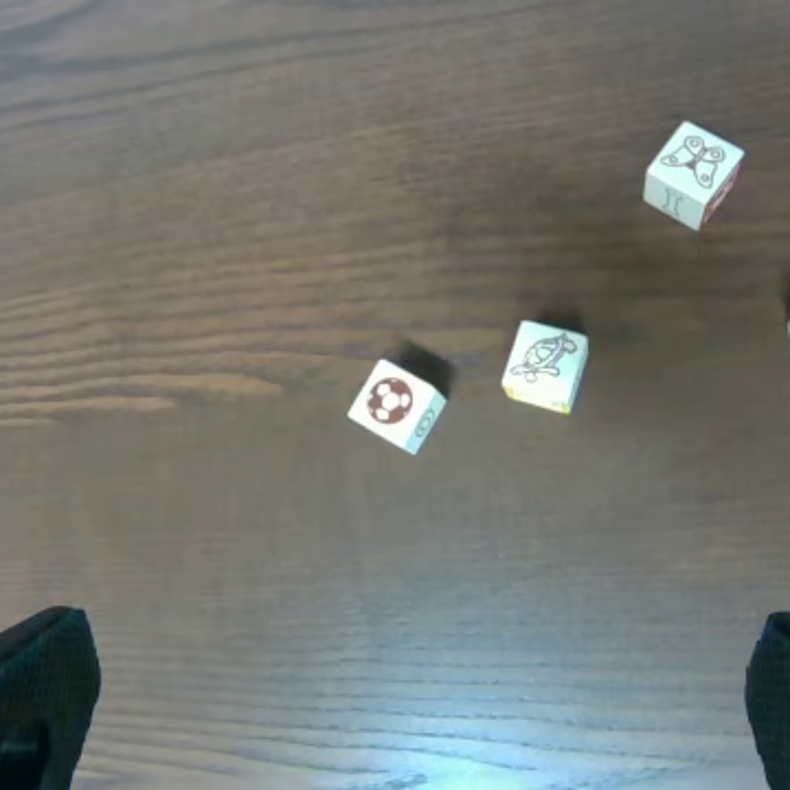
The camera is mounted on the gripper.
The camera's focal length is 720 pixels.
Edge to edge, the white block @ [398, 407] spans 1.4 inches.
